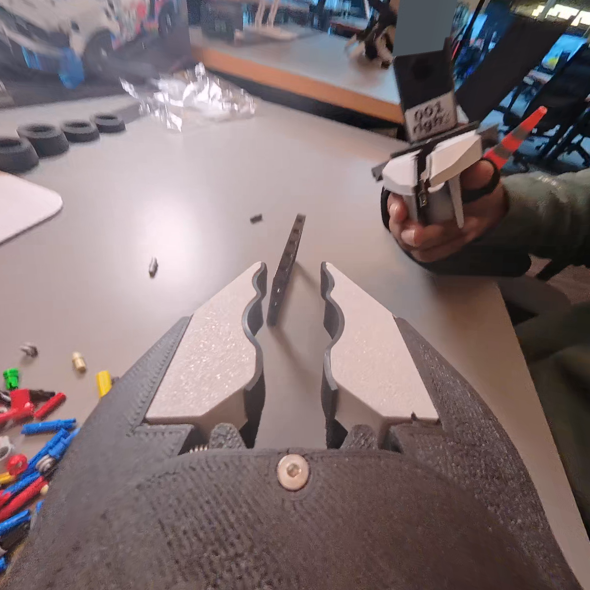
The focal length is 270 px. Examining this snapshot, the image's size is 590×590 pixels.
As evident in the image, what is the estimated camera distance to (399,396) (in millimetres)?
69

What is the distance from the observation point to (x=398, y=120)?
57.0 cm

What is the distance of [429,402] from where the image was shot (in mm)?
67

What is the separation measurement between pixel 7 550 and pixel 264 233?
0.888 ft

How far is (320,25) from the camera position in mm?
4093

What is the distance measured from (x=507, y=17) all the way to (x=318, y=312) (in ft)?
21.152

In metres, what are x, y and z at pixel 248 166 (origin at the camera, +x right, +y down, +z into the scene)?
(-0.069, -0.191, 0.393)

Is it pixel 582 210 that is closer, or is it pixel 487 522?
pixel 487 522

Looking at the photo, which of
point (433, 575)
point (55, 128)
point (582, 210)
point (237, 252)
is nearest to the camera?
point (433, 575)

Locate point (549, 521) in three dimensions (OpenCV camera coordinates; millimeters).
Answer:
(158, 140, 167)

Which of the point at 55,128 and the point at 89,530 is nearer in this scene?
the point at 89,530

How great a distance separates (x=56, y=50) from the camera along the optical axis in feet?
1.259

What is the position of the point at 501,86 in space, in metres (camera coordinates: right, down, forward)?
(0.656, -0.663, 0.832)

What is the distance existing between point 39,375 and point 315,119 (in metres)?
0.649

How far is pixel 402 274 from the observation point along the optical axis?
0.296 m

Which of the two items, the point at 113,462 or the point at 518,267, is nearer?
the point at 113,462

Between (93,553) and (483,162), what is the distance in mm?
281

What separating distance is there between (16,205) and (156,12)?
0.460 m

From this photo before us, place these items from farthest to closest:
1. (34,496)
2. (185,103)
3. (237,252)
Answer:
(185,103)
(237,252)
(34,496)

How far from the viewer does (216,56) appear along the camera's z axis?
582 millimetres

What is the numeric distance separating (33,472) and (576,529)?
0.313m

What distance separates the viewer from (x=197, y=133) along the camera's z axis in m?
0.438

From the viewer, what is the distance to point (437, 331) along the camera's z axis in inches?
9.86
